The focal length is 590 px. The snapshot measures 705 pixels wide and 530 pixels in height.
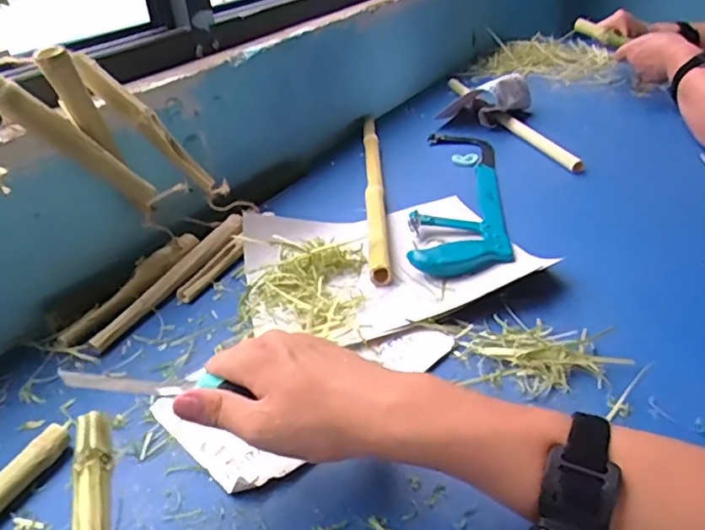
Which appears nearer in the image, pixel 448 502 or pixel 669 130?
pixel 448 502

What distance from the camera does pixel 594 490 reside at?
0.987 feet

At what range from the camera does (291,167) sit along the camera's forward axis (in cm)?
87.8

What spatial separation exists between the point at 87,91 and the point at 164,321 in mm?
239

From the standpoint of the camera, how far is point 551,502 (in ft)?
1.012

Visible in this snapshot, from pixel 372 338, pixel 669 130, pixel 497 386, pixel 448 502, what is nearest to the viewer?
pixel 448 502

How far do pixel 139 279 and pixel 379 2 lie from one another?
644 millimetres

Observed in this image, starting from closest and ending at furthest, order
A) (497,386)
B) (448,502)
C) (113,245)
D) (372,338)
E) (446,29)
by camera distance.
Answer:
(448,502)
(497,386)
(372,338)
(113,245)
(446,29)

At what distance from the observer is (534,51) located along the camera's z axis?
49.94 inches

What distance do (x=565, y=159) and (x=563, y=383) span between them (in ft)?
1.447

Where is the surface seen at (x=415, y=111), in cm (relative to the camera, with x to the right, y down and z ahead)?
(11.3, -27.6, 105.7)

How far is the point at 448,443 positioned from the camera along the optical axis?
0.320 m

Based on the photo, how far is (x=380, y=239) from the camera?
63.3cm

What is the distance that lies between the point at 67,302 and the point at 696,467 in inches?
21.86

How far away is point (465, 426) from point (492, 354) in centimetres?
17.9

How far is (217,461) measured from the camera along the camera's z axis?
1.395 ft

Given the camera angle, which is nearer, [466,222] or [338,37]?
[466,222]

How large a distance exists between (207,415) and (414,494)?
0.490ft

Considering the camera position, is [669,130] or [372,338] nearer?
[372,338]

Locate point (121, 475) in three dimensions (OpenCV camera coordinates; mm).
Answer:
(-168, 153, 426)

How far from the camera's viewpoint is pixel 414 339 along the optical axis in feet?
1.708

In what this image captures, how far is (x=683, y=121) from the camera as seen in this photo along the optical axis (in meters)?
0.825

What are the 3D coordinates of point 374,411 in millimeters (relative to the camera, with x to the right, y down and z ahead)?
(13, 82, 330)
